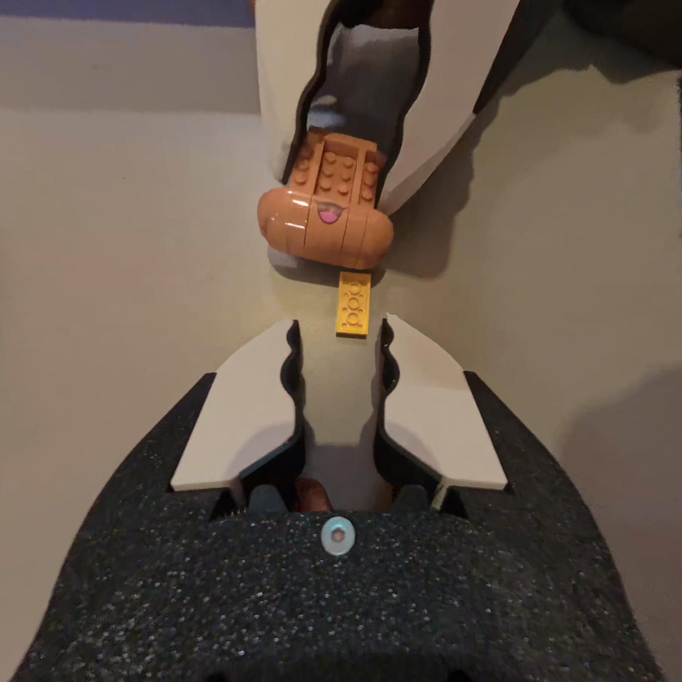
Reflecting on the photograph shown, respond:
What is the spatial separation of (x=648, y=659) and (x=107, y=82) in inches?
11.29

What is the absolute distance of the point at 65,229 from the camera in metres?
0.15

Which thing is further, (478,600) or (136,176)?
(136,176)

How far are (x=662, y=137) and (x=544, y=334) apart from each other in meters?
0.17

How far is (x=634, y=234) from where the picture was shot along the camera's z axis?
6.77 inches

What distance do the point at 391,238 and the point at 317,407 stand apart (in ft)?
0.28

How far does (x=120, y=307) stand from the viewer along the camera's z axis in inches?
5.59

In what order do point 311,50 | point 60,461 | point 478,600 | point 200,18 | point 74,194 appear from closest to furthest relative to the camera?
point 478,600
point 311,50
point 60,461
point 74,194
point 200,18

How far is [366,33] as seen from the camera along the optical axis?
0.597 feet

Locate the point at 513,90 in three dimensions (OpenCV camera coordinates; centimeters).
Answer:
(11.0, -16.1, 18.4)

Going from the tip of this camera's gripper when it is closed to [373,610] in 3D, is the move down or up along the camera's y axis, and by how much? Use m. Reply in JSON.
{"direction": "down", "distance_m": 0.049}

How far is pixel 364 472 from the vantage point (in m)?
0.14

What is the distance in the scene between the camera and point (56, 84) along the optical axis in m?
0.16

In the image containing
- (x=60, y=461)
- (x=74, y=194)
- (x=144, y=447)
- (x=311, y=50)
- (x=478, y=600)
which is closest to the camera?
(x=478, y=600)

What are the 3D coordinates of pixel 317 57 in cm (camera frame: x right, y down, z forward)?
(-0.8, -10.0, 10.1)

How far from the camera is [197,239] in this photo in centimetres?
15.1

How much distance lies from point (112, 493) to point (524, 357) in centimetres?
17.5

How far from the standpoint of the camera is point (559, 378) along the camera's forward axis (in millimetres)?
153

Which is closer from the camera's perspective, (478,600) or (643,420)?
(478,600)

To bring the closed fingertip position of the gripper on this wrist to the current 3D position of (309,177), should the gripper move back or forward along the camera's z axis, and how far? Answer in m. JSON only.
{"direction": "back", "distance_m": 0.020}

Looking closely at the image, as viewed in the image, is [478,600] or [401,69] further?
[401,69]

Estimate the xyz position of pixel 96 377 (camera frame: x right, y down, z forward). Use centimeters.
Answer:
(-11.6, 1.7, 13.5)

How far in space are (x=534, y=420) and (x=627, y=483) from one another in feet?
0.18

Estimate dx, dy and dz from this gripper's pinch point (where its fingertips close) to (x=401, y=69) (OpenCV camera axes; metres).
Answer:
(0.039, -0.160, 0.035)

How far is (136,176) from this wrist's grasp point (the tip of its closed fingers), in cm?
13.5

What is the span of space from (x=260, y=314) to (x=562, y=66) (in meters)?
0.26

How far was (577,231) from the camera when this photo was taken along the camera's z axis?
16.9 cm
